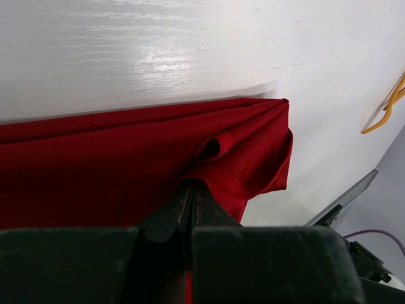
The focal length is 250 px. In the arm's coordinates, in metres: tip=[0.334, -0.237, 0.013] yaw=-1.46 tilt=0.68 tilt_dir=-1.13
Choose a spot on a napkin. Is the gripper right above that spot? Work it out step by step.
Napkin: at (95, 164)
Spot straight below the gripper: (190, 178)
Offset right in the picture ≈ -0.049 m
Offset up in the picture ≈ 0.046 m
Picture right, in the arm's axes = (cos(yaw), sin(yaw)) = (cos(-1.46), sin(-1.46)) = (0.111, -0.994)
Picture up, in the arm's axes = (-sin(yaw), cos(yaw)) = (0.994, 0.111)
Move = offset right · picture right + offset up · picture up = -0.049 · (0.111, -0.994) + 0.046 · (0.994, 0.111) = (0.040, 0.054) m
Target = tip + move = (0.334, -0.237) + (0.040, 0.054) = (0.374, -0.183) m
Distance to move = √(0.040² + 0.054²) = 0.067 m
Lined up (within 0.02 m)? 0.067 ≥ 0.02, so no
